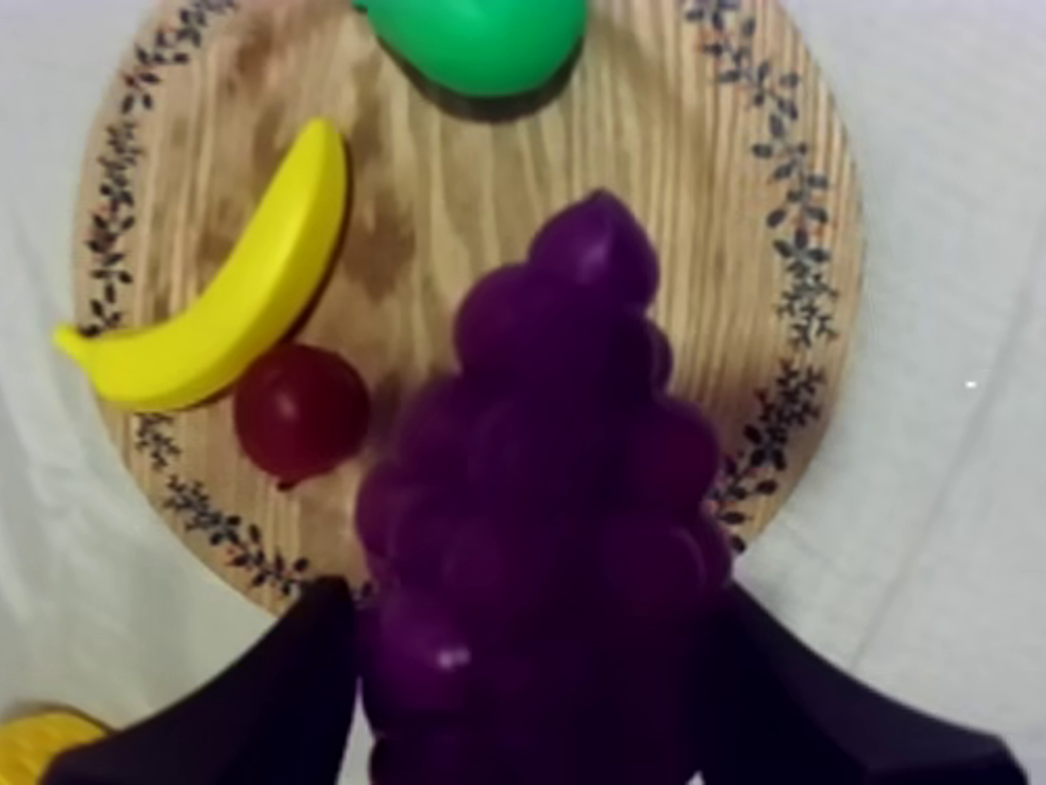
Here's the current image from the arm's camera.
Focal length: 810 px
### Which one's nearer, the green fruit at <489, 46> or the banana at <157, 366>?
Closer: the green fruit

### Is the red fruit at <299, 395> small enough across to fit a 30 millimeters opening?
no

